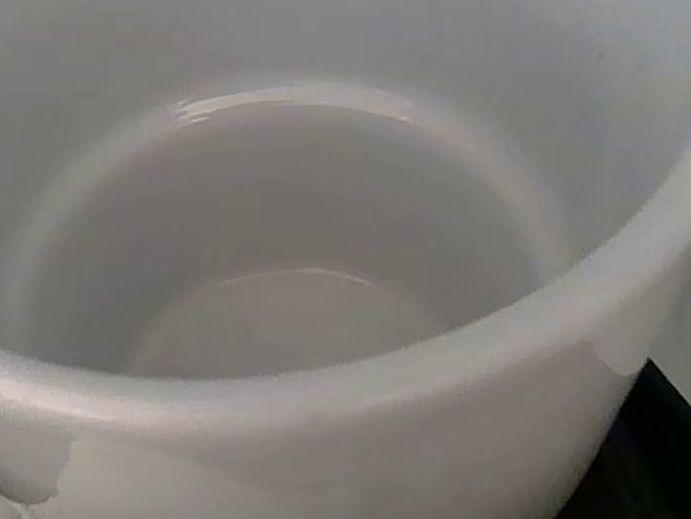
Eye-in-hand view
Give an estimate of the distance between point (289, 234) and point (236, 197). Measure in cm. 1.1 cm.
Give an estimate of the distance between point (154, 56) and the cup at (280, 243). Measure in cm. 3.6 cm.
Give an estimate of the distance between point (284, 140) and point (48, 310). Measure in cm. 4.3 cm.
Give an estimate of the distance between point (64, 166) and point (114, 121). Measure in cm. 1.0 cm.
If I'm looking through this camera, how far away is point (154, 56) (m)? 0.114 m.
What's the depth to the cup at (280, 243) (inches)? 5.3 in.
